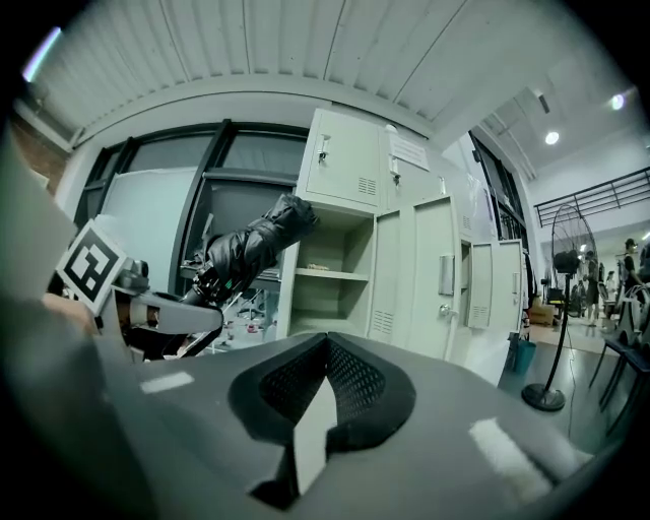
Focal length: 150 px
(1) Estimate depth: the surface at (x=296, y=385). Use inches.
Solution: 2.6 inches
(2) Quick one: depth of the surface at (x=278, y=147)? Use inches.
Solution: 51.4 inches
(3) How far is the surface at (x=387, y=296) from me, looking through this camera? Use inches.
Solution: 16.8 inches
